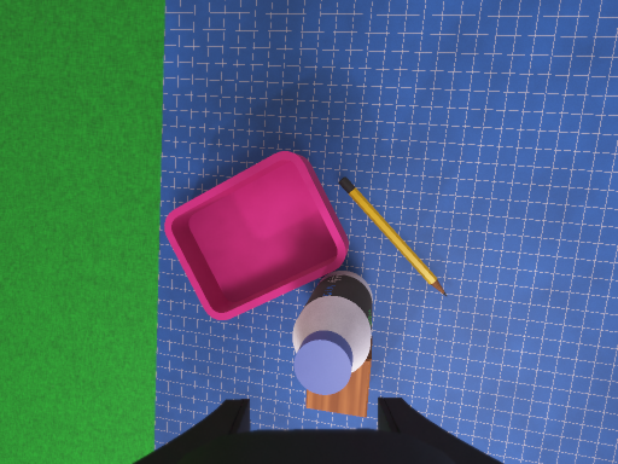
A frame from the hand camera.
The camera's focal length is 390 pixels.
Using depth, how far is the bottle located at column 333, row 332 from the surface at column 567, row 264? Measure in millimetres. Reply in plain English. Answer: The real-world distance between the bottle located at column 333, row 332 and the surface at column 567, row 264 is approximately 193 mm.
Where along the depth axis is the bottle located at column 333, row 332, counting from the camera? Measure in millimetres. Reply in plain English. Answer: The distance between the lens and the bottle located at column 333, row 332 is 209 mm.
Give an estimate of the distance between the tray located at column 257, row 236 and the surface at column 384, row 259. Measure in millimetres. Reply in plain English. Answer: A straight line from the tray located at column 257, row 236 to the surface at column 384, row 259 would be 104 mm long.
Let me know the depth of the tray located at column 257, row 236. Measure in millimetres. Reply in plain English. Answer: The distance from the camera to the tray located at column 257, row 236 is 319 mm.
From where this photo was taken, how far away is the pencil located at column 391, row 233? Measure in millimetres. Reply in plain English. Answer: The distance from the camera to the pencil located at column 391, row 233 is 295 mm.
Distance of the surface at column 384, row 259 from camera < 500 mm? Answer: yes
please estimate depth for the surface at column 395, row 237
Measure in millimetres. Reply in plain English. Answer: From the lens, the surface at column 395, row 237 is about 295 mm away.
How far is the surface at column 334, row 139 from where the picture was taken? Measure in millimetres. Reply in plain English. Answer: In this image, the depth of the surface at column 334, row 139 is roughly 301 mm.
